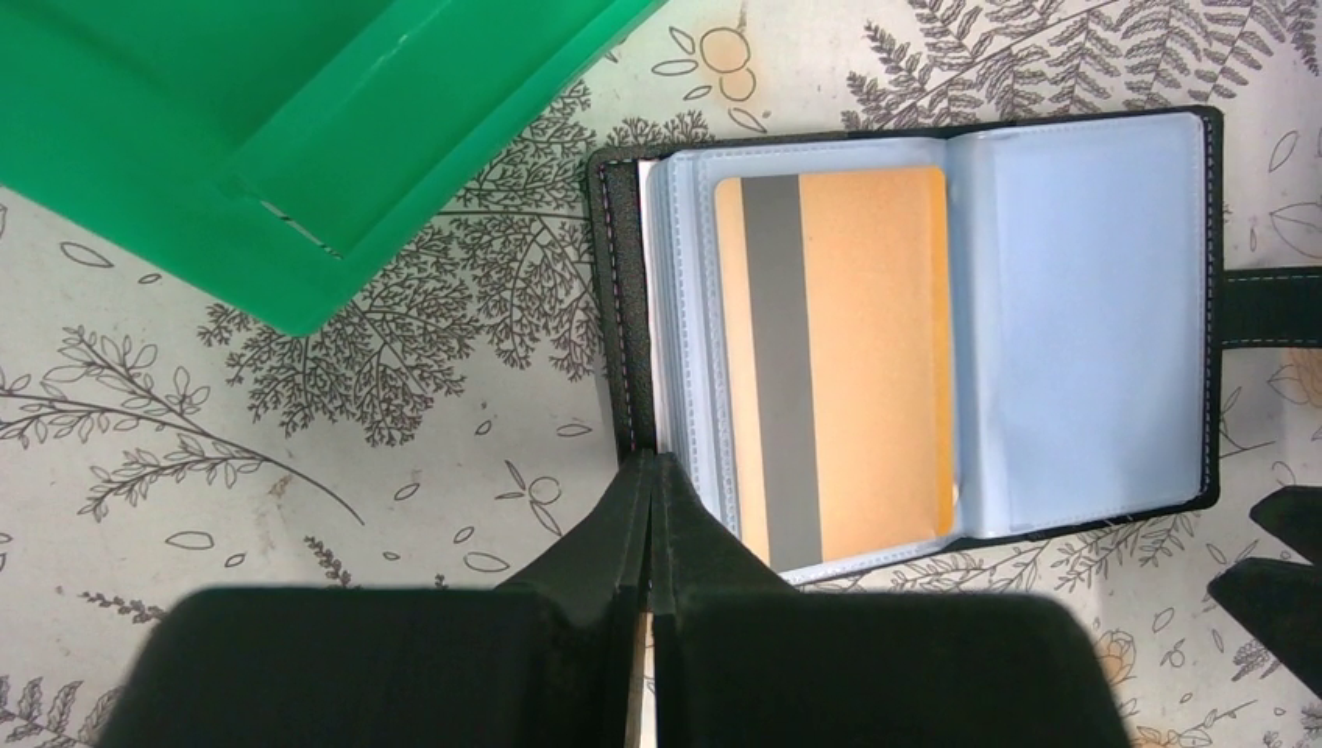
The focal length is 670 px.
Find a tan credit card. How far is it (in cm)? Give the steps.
Location: (828, 237)
Opposite edges: (828, 173), (853, 555)
Span in pixels = √((853 − 828)² + (555 − 173)²) = 383 px
Physical span ≈ 8.5 cm
Distance = focal length × physical span / span in pixels = 670 × 8.5 / 383 = 14.9 cm
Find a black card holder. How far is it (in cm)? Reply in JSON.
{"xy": [1265, 303], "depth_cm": 17.8}
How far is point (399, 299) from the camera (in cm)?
14.0
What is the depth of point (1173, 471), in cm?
17.1
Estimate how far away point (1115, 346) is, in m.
0.16
